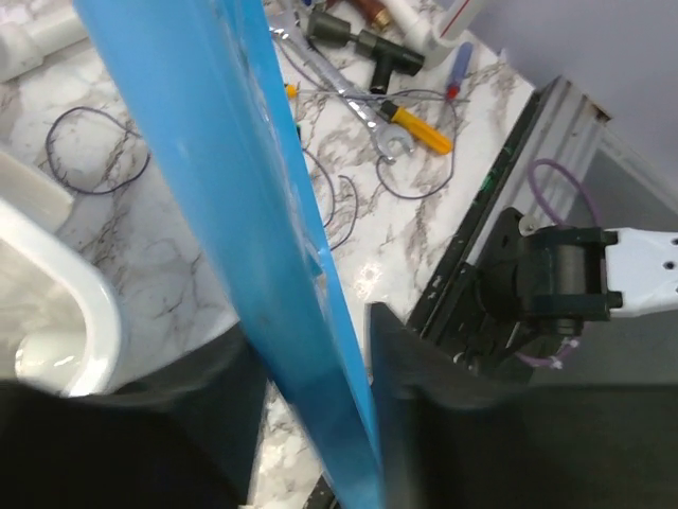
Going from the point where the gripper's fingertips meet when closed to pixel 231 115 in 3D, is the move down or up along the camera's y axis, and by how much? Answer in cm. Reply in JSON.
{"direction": "up", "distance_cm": 4.4}

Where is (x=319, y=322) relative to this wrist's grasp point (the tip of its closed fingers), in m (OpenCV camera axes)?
(0.001, -0.003, -0.046)

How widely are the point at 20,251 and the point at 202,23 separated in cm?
16.4

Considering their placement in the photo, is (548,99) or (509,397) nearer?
(509,397)

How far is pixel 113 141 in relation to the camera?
36.3 centimetres

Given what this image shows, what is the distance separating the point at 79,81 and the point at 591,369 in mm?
602

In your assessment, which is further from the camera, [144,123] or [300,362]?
[300,362]

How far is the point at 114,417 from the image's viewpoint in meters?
0.045

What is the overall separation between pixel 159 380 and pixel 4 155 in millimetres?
202

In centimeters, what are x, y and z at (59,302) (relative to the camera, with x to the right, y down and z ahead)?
(-22.6, 3.5, 33.0)

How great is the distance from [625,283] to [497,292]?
124mm

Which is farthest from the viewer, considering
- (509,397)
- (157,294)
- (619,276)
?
(157,294)

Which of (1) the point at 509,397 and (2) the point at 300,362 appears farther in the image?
(2) the point at 300,362

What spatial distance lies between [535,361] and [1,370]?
1.608ft

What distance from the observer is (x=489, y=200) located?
0.471m

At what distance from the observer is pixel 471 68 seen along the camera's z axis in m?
0.499

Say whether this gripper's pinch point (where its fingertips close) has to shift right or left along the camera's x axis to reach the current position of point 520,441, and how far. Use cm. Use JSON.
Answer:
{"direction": "right", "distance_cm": 2.1}

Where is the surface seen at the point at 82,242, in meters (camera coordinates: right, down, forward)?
(-0.216, -0.014, 0.342)

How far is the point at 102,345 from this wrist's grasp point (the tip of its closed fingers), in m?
0.103

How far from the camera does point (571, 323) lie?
323 mm

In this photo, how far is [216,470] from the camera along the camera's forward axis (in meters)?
0.080

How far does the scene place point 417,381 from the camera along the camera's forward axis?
0.257 ft

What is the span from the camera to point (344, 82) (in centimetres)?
43.8

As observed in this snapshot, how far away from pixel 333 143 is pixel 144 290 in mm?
228

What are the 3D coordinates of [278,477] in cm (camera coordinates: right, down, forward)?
(-5.5, 18.9, 35.6)

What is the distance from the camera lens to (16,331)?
0.318 meters

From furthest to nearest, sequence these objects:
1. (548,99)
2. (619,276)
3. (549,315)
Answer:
(548,99)
(549,315)
(619,276)
